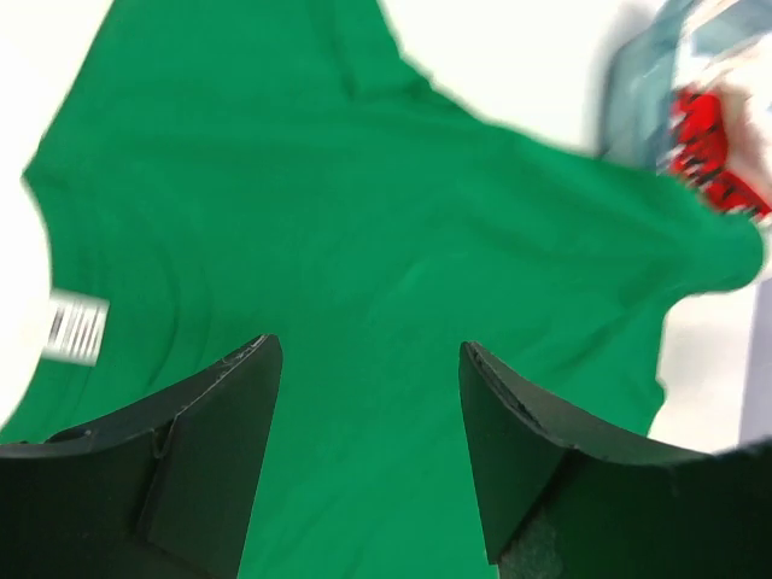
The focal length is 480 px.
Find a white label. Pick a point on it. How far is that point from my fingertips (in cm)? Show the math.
Where the fingertips would meet: at (367, 349), depth ~ 14.9 cm
White label: at (80, 328), depth ~ 27.4 cm
Ahead = object depth - fingertip depth = 27.4 - 14.9 = 12.5 cm
Right of the fingertips ~ -17.2 cm
Down from the fingertips ~ 0.3 cm
Straight-line distance = sqrt(ahead**2 + right**2 + down**2) = sqrt(12.5**2 + (-17.2)**2 + 0.3**2) = 21.3 cm
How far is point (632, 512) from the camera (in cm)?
5.0
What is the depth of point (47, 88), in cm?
25.8
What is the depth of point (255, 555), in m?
0.332
